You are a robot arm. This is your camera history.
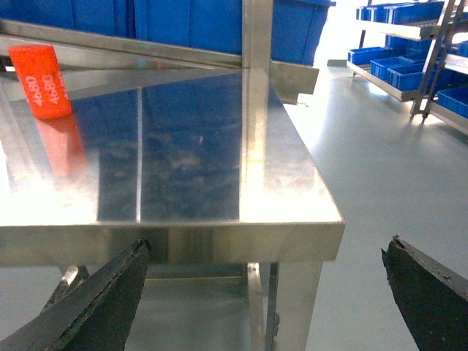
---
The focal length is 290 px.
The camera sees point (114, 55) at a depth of 67.8 cm.
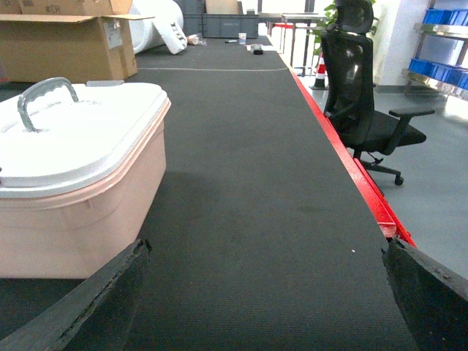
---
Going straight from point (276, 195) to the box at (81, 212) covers 33.0 cm.
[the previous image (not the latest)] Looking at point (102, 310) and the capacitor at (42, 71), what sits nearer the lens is point (102, 310).
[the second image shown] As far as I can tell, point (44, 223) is 27.6 cm from the camera.
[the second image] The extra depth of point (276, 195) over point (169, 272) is 15.1 cm.
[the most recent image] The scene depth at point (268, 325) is 32.0 cm.
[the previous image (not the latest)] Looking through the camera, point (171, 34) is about 71.8 cm away.
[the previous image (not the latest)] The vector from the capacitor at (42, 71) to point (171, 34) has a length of 43.9 cm.
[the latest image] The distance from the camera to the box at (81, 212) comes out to 27.6 cm.
